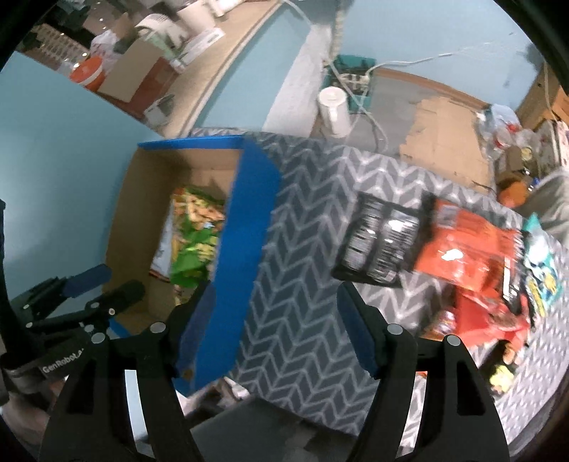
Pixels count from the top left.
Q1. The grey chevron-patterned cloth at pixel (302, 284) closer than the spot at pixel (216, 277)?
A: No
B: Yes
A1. A

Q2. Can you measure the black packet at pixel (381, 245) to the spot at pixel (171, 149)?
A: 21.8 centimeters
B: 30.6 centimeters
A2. B

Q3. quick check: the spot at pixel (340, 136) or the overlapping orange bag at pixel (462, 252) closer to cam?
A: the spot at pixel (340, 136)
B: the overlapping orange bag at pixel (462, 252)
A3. B

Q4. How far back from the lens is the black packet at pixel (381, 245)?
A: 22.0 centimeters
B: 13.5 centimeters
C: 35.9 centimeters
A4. A

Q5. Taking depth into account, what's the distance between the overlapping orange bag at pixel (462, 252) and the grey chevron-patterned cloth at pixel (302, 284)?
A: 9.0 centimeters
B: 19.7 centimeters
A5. B

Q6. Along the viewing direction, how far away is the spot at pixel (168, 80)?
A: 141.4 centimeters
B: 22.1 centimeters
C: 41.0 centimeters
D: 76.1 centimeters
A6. C

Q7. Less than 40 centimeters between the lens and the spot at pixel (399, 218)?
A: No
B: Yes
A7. B

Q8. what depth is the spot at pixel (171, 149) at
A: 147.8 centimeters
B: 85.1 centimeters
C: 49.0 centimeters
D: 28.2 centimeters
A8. D

